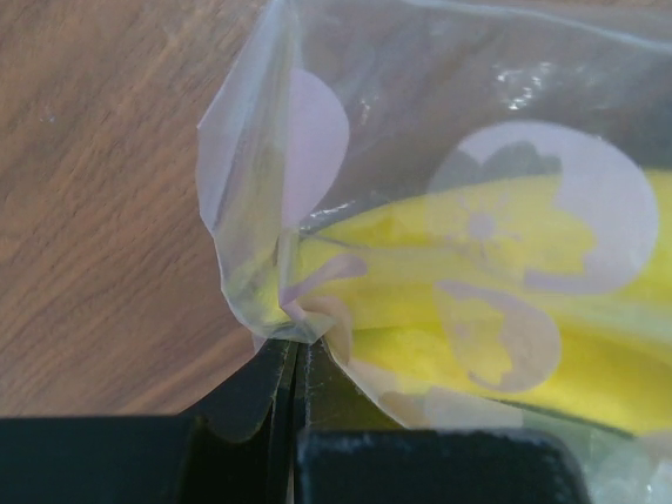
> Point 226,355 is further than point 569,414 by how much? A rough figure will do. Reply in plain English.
Point 226,355 is farther from the camera than point 569,414 by 3 centimetres.
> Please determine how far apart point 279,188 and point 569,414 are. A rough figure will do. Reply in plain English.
The actual distance between point 279,188 and point 569,414 is close to 13 centimetres.
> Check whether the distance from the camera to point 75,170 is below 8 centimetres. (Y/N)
N
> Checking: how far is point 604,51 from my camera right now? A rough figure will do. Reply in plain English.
The distance between the lens and point 604,51 is 11 centimetres.
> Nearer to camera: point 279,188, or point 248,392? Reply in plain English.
For point 279,188 versus point 248,392, closer to the camera is point 248,392.
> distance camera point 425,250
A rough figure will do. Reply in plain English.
From the viewpoint of this photo, point 425,250 is 15 centimetres away.
